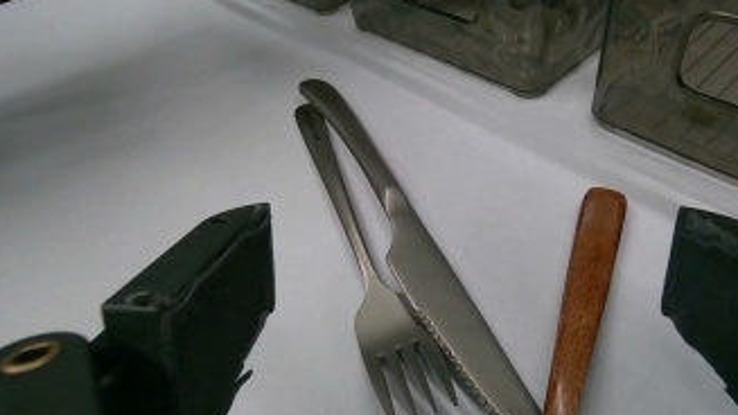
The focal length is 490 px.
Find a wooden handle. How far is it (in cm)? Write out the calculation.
Location: (583, 305)
Opposite edges: (558, 322), (599, 331)
Apparent size = sqrt((599 - 558)**2 + (331 - 322)**2) = 42 px
Real size ~ 1.3 cm
Depth = focal length * real size / apparent size = 490 * 1.3 / 42 = 15.2 cm
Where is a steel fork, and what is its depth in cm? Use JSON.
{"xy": [364, 285], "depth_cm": 18.2}
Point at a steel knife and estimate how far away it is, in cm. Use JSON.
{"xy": [445, 305], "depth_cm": 16.6}
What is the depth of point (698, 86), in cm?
22.9
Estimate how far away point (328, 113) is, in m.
0.253
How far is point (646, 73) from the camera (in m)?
0.190
